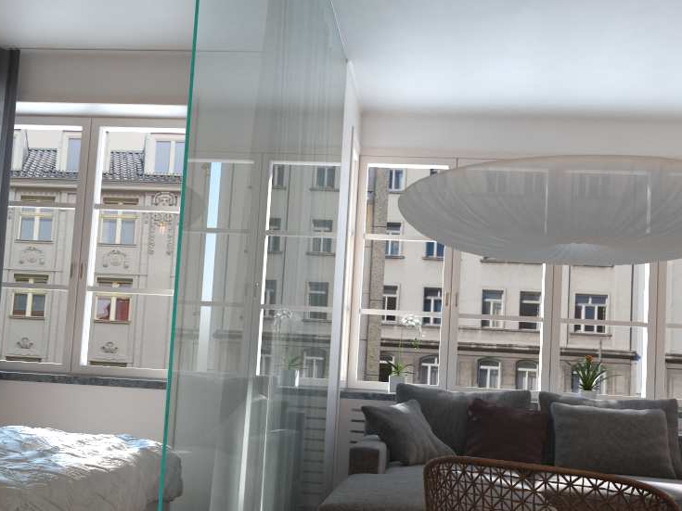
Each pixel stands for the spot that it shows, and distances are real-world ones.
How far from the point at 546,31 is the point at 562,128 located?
1.41 meters

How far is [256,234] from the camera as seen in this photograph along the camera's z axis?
8.99 feet

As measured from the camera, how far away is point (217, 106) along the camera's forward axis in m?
2.23

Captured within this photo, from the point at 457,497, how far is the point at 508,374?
5867 centimetres

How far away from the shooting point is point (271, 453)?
3118 mm

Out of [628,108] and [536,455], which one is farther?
[628,108]

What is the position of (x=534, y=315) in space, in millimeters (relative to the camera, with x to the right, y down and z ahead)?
(13920, 4360, 58909)

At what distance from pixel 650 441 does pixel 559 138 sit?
7.28ft

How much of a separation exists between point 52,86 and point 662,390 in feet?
14.4

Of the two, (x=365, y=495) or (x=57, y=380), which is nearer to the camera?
(x=365, y=495)

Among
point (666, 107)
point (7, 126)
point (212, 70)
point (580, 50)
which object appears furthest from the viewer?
point (666, 107)

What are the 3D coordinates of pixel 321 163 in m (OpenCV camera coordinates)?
(-0.10, -0.45, 4.13)

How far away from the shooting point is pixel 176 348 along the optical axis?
1.94 m

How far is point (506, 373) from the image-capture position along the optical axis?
193 feet

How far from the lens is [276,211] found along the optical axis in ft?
10.1

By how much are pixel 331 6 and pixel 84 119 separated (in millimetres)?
1992

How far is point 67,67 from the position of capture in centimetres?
521

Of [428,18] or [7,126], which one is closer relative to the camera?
[428,18]

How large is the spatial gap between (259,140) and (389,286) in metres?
61.4

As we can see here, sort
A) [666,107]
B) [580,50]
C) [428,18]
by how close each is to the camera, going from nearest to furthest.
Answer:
[428,18] → [580,50] → [666,107]

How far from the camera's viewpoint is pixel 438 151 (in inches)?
229

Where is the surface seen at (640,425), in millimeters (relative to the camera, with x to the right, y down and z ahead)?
(1716, 972, 4628)

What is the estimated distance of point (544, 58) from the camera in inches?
189
